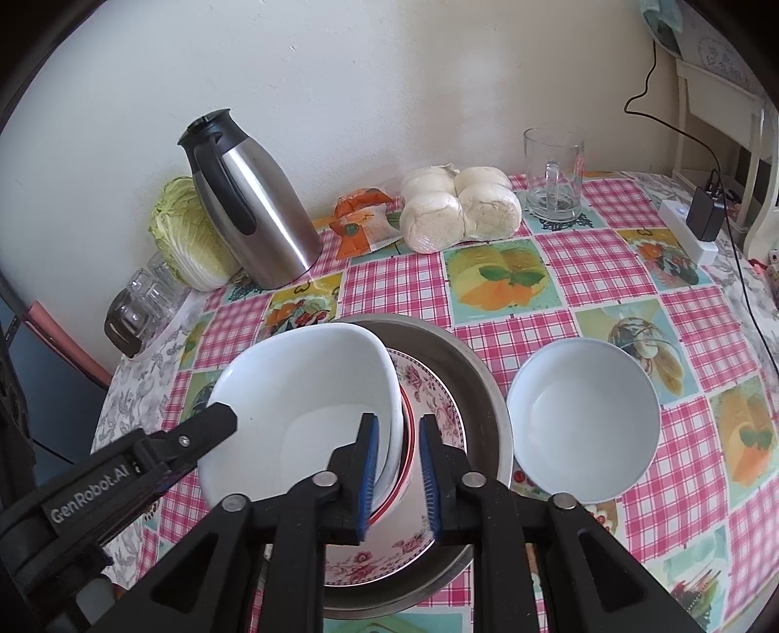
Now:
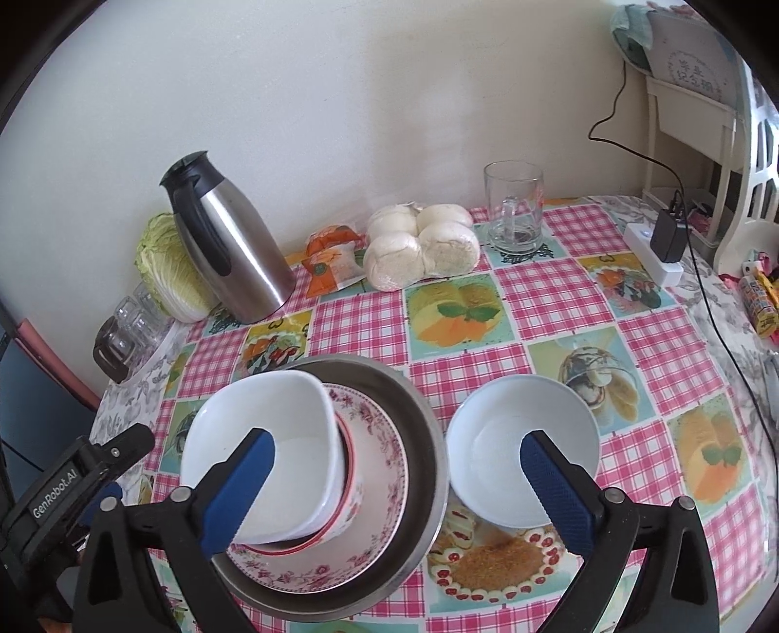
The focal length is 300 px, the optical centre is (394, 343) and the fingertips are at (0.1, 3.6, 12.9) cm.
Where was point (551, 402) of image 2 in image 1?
[610, 369]
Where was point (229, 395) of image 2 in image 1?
[264, 352]
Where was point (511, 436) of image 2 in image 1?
[571, 403]
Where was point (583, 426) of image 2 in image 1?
[642, 394]
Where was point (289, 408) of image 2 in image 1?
[337, 366]
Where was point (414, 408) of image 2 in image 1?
[470, 371]
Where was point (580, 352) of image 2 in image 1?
[626, 322]
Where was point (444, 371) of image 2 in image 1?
[490, 335]
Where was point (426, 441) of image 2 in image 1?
[485, 408]
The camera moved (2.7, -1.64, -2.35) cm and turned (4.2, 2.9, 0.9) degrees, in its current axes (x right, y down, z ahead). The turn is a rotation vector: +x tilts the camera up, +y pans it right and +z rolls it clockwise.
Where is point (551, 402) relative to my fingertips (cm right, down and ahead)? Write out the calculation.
Same point in image 1: (610, 369)
Lens distortion: too large to triangulate
Estimated depth: about 20.8 cm
Right of the camera: about 12.2 cm
Down from the camera: about 4.7 cm
Offset = (right, down, depth) - fingertips = (12.2, 4.7, 20.8) - (0.1, 3.6, 12.9) = (12.1, 1.1, 7.9) cm
Would closing now pinch that exact spot? no
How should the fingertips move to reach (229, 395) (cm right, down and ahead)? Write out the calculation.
Same point in image 1: (264, 352)
Lens distortion: too large to triangulate
Estimated depth: about 18.3 cm
Right of the camera: about -11.5 cm
Down from the camera: about 3.6 cm
Offset = (right, down, depth) - fingertips = (-11.5, 3.6, 18.3) - (0.1, 3.6, 12.9) = (-11.6, 0.0, 5.4) cm
Would closing now pinch that exact spot? no
